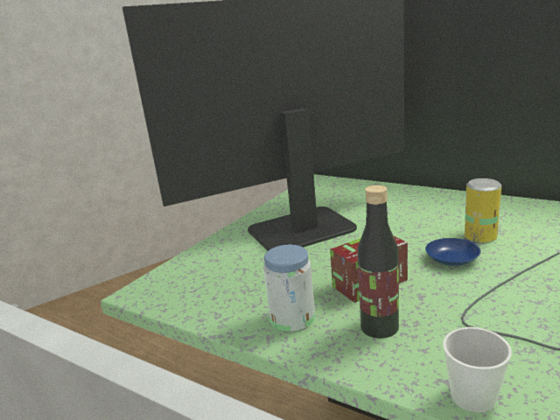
The camera's distance to the monitor located at <269, 99> comes out to 98.5 centimeters.
From the viewpoint of this photo, the bowl located at <452, 251> is 93.9 centimeters away.
From the camera's viewpoint, the farther of the spot at pixel <34, 383> and the can located at <482, 210> is the can located at <482, 210>.
Taking depth into account, the can located at <482, 210> and the bowl located at <452, 251> are 10.1 centimeters apart.
